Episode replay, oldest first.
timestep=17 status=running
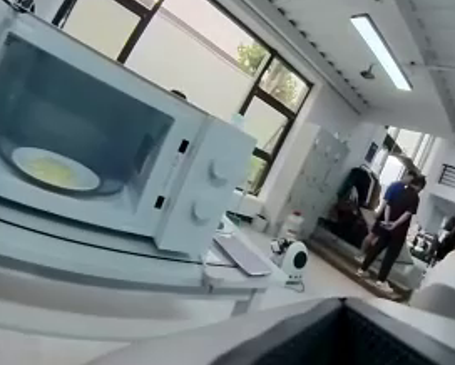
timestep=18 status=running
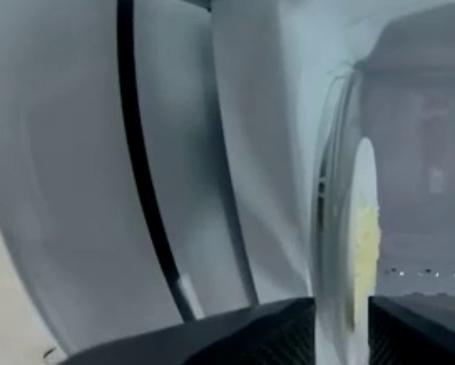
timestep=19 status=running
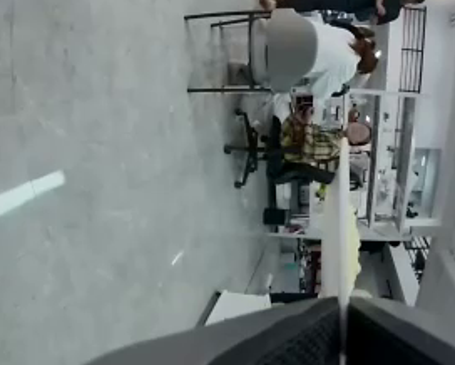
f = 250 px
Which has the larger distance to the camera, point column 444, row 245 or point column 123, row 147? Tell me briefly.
Point column 444, row 245 sits farther back.
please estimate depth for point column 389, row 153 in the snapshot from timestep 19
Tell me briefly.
It's about 2.31 metres away.
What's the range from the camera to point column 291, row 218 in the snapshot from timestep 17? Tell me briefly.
Roughly 3.06 metres.
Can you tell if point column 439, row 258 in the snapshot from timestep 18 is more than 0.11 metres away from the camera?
yes
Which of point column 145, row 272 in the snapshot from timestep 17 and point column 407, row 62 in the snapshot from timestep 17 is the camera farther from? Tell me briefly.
That's point column 407, row 62 in the snapshot from timestep 17.
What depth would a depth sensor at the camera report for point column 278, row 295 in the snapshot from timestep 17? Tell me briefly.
1.76 metres.
